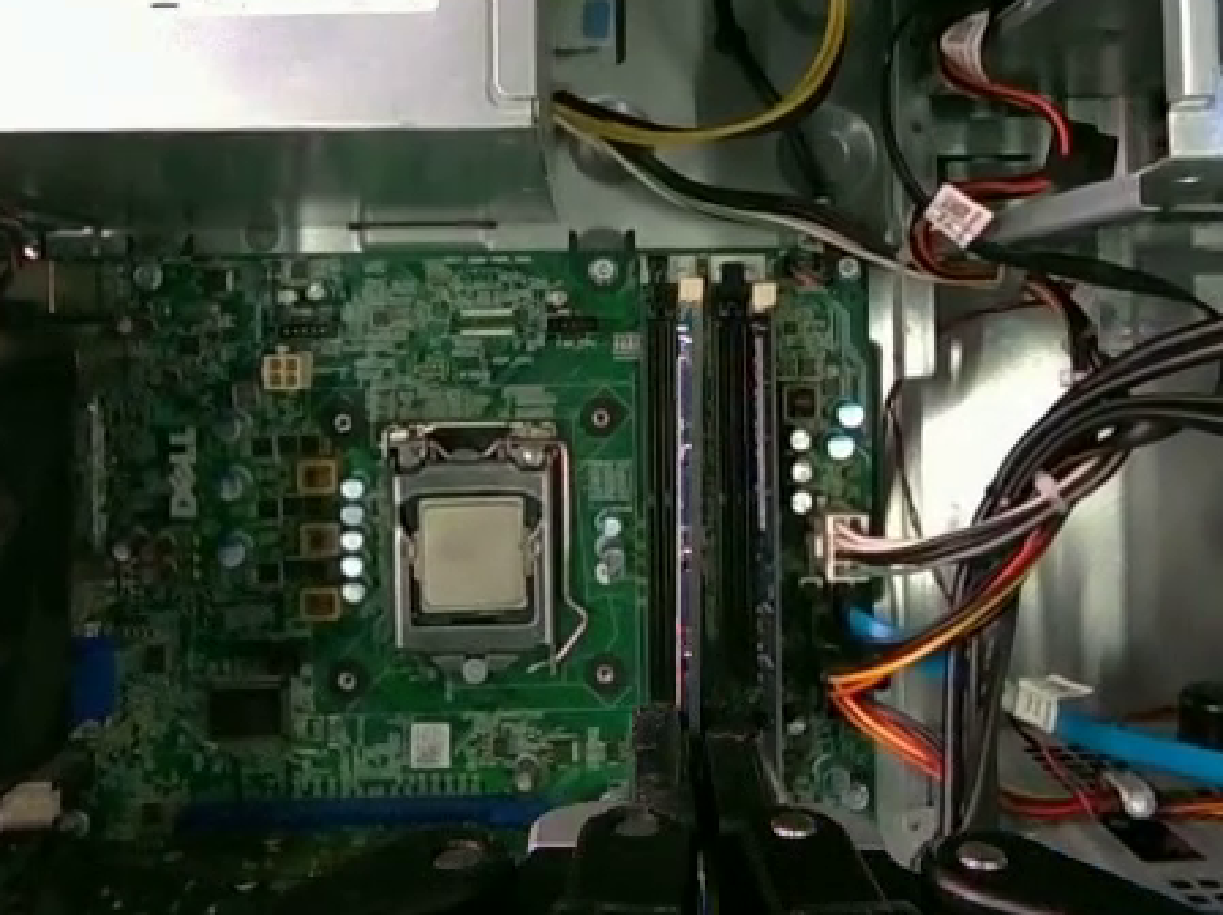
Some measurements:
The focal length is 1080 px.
Is the CPU socket narrow enough for a parallel gripper with a 11 centimeters stroke? True or false?
=> true
left or right: which way should the motherboard @ (374, 578) move to be centred horizontally in the shot?
=> right
Tell me the move, in the camera's own directions (left/right, up/down, forward/back), that brings the motherboard @ (374, 578) to where the CPU socket @ (478, 488) is.
=> 3.1 centimeters right / 2.7 centimeters up / 0.3 centimeters back
